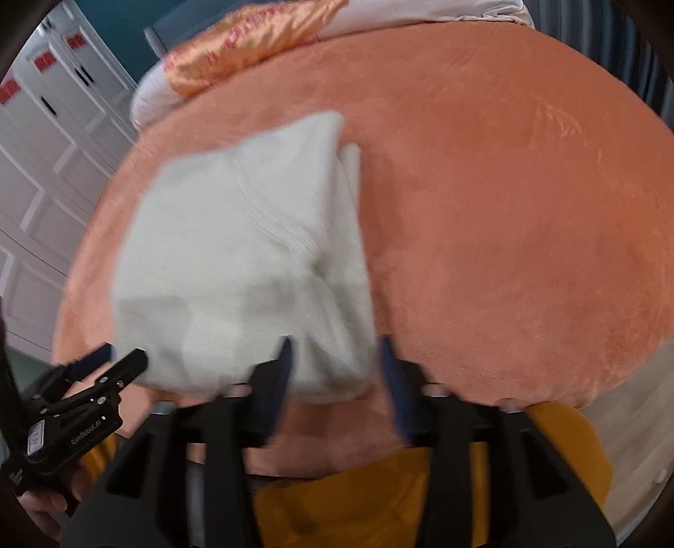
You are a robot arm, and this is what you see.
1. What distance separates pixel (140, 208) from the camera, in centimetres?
The depth is 22 centimetres.
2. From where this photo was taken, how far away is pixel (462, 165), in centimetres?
Around 20 centimetres.
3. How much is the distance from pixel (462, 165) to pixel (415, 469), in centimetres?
About 23 centimetres.
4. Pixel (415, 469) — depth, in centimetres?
Maybe 11 centimetres.
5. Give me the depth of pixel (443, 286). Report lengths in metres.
I'd estimate 0.16 metres.
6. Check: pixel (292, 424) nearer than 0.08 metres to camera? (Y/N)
N
